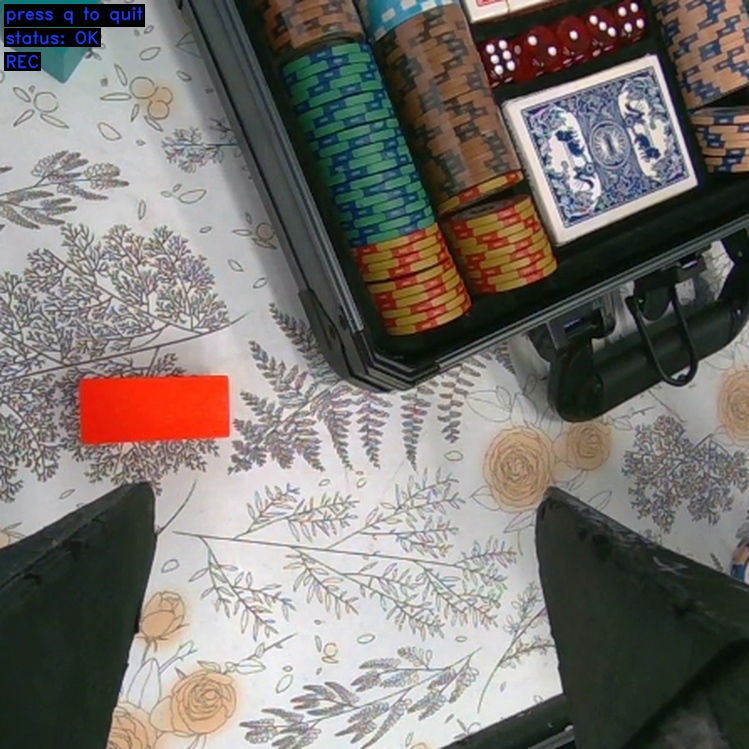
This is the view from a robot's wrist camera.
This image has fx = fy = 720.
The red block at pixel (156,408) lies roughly 13.8 cm from the fingertips.
